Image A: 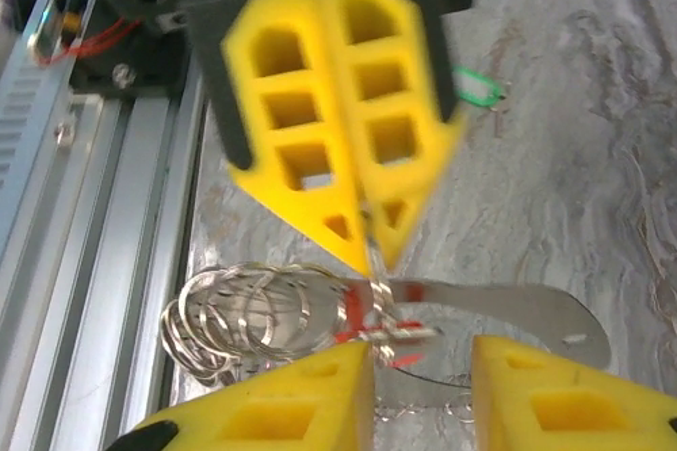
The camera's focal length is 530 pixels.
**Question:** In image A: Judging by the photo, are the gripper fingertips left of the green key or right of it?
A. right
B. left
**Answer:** B. left

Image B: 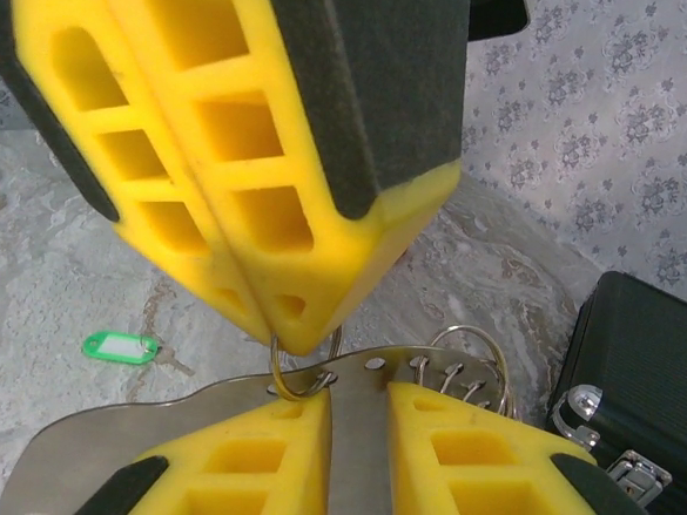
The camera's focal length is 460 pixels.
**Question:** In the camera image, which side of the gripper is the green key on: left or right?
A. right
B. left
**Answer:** B. left

